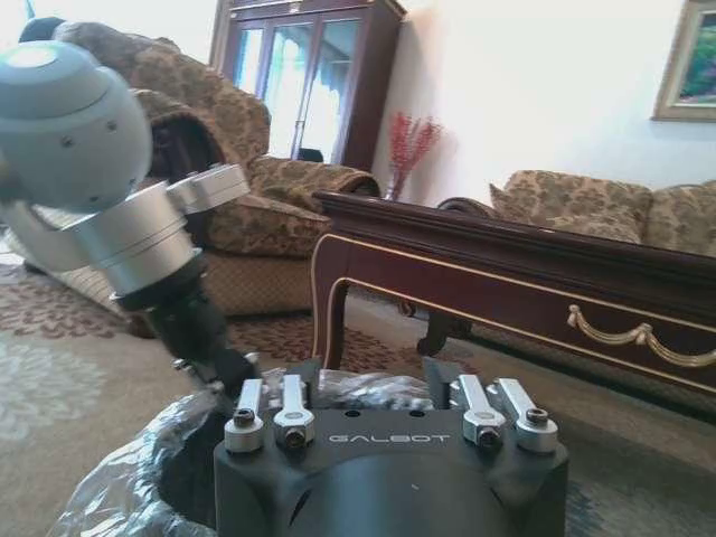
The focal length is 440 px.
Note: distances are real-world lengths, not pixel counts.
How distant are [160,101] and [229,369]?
98.6 cm

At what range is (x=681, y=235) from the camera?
2112 mm

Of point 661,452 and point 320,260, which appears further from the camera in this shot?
point 661,452

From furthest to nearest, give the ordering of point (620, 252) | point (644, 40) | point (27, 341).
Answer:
point (644, 40), point (27, 341), point (620, 252)

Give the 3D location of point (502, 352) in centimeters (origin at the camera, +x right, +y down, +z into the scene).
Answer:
(68.2, 37.1, 199.1)

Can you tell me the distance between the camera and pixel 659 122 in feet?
7.985

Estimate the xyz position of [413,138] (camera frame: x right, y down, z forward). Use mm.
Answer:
(436, -962, 3155)

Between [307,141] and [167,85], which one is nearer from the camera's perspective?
[167,85]

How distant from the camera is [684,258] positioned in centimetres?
66.3

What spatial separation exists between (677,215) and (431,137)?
158.2cm

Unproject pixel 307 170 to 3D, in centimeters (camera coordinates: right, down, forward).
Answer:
(-20.3, -44.8, 194.4)

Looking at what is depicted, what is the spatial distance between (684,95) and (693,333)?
7.747ft

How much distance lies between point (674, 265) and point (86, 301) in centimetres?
157.5

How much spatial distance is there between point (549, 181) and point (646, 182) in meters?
0.548

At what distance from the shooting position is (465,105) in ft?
10.039

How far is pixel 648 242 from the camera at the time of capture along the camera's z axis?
215.5 centimetres

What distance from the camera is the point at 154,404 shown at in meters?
0.891

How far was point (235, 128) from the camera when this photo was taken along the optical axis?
202.3cm

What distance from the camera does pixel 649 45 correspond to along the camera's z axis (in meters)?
2.460

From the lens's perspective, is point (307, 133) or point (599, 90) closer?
point (599, 90)

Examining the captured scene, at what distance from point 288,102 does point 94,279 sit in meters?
2.661

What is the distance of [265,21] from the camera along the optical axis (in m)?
3.577

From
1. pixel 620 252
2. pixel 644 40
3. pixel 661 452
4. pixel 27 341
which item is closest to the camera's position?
pixel 620 252
